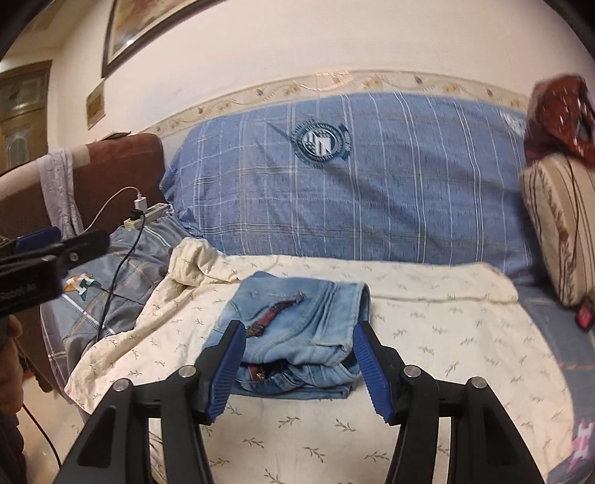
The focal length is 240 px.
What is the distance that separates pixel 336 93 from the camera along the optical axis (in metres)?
0.74

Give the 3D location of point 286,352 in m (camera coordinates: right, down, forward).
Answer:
(-0.012, 0.121, 0.243)

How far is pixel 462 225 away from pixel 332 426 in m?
0.49

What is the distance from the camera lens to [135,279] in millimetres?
466

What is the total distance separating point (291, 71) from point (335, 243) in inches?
27.29

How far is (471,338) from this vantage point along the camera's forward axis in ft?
0.86

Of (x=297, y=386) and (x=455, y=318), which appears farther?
(x=455, y=318)

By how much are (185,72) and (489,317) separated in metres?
1.39

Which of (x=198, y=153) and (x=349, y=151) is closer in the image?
(x=349, y=151)

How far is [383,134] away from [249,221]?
0.41 metres

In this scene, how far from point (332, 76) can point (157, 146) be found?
0.88 metres

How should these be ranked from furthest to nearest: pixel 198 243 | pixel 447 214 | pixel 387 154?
pixel 198 243
pixel 387 154
pixel 447 214

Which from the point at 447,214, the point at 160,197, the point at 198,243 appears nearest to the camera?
the point at 447,214

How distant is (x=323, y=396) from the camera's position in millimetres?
244

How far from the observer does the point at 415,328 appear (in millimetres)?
325

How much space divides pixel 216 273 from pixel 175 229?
241 millimetres

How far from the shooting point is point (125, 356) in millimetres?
320

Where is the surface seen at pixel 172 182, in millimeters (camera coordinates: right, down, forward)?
(-465, -232, 790)

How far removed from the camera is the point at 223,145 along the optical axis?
65.8cm

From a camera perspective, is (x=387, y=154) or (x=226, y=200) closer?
(x=387, y=154)

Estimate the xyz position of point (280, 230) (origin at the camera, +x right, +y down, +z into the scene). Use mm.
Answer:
(-42, -30, 605)

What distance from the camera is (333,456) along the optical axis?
17.4cm

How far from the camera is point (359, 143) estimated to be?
0.54 m
